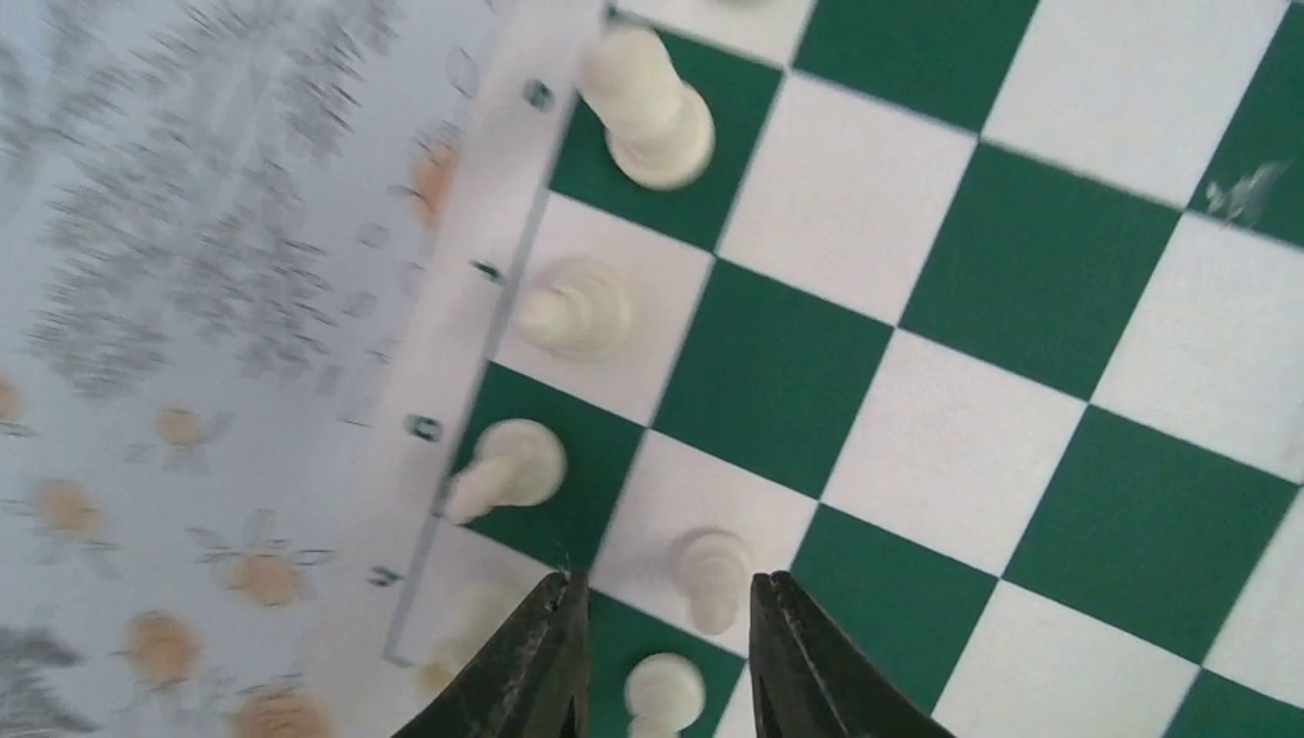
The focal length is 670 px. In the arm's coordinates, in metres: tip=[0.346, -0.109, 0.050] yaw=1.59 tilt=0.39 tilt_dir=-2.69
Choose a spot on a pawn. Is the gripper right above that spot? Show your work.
Pawn: at (514, 472)
Where the gripper would land: (702, 518)
Gap right in the picture ≈ -0.033 m
Gap up in the picture ≈ 0.013 m
Picture right, in the arm's axes = (cos(yaw), sin(yaw)) = (cos(1.59), sin(1.59)) = (-0.019, 1.000)
Picture up, in the arm's axes = (-sin(yaw), cos(yaw)) = (-1.000, -0.019)
Move = gap right · picture right + gap up · picture up = -0.033 · (-0.019, 1.000) + 0.013 · (-1.000, -0.019) = (-0.012, -0.033) m
New position = tip + move = (0.346, -0.109) + (-0.012, -0.033) = (0.334, -0.142) m
Distance to move = √((-0.012)² + (-0.033)²) = 0.035 m
Lined up (within 0.02 m)? 0.035 ≥ 0.02, so no
